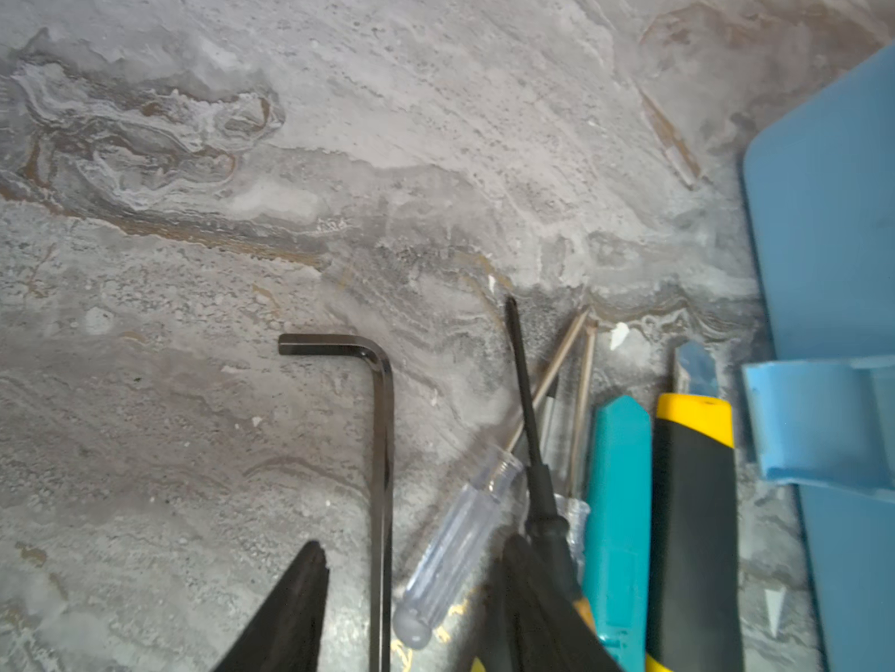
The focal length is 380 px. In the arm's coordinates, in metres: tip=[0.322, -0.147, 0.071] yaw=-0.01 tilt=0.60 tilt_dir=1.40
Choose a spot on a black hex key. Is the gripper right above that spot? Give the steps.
Black hex key: at (381, 462)
Spot straight below the gripper: (392, 497)
Offset right in the image: about -0.005 m
Offset up in the image: about 0.013 m
Image right, in the arm's axes = (cos(yaw), sin(yaw)) = (cos(-0.01), sin(-0.01)) = (1.000, -0.010)
Image up, in the arm's axes = (-sin(yaw), cos(yaw)) = (0.010, 1.000)
Move = offset right * image right + offset up * image up = -0.005 * (1.000, -0.010) + 0.013 * (0.010, 1.000) = (-0.005, 0.013) m
Goal = tip + move = (0.322, -0.147) + (-0.005, 0.013) = (0.317, -0.134) m
Length of the move = sqrt((-0.005)^2 + 0.013^2) = 0.014 m
Lined up (within 0.02 m)? 0.014 < 0.02, so yes
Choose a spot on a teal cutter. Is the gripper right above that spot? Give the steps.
Teal cutter: at (616, 522)
Spot straight below the gripper: (392, 497)
Offset right in the image: about 0.091 m
Offset up in the image: about -0.010 m
Image right, in the arm's axes = (cos(yaw), sin(yaw)) = (cos(-0.01), sin(-0.01)) = (1.000, -0.010)
Image up, in the arm's axes = (-sin(yaw), cos(yaw)) = (0.010, 1.000)
Move = offset right * image right + offset up * image up = 0.091 * (1.000, -0.010) + (-0.010) * (0.010, 1.000) = (0.091, -0.011) m
Goal = tip + move = (0.322, -0.147) + (0.091, -0.011) = (0.413, -0.158) m
Length of the move = sqrt(0.091^2 + (-0.011)^2) = 0.092 m
Lined up (within 0.02 m)? 0.092 >= 0.02, so no
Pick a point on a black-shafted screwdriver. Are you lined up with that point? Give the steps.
Black-shafted screwdriver: at (528, 416)
Spot straight below the gripper: (392, 497)
Offset right in the image: about 0.054 m
Offset up in the image: about 0.031 m
Image right, in the arm's axes = (cos(yaw), sin(yaw)) = (cos(-0.01), sin(-0.01)) = (1.000, -0.010)
Image up, in the arm's axes = (-sin(yaw), cos(yaw)) = (0.010, 1.000)
Move = offset right * image right + offset up * image up = 0.054 * (1.000, -0.010) + 0.031 * (0.010, 1.000) = (0.054, 0.030) m
Goal = tip + move = (0.322, -0.147) + (0.054, 0.030) = (0.376, -0.117) m
Length of the move = sqrt(0.054^2 + 0.030^2) = 0.062 m
Lined up (within 0.02 m)? 0.062 >= 0.02, so no
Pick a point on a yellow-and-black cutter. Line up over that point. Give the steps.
Yellow-and-black cutter: at (693, 522)
Spot straight below the gripper: (392, 497)
Offset right in the image: about 0.123 m
Offset up in the image: about -0.010 m
Image right, in the arm's axes = (cos(yaw), sin(yaw)) = (cos(-0.01), sin(-0.01)) = (1.000, -0.010)
Image up, in the arm's axes = (-sin(yaw), cos(yaw)) = (0.010, 1.000)
Move = offset right * image right + offset up * image up = 0.123 * (1.000, -0.010) + (-0.010) * (0.010, 1.000) = (0.123, -0.011) m
Goal = tip + move = (0.322, -0.147) + (0.123, -0.011) = (0.445, -0.158) m
Length of the move = sqrt(0.123^2 + (-0.011)^2) = 0.123 m
Lined up before moving (within 0.02 m)? 0.123 >= 0.02, so no
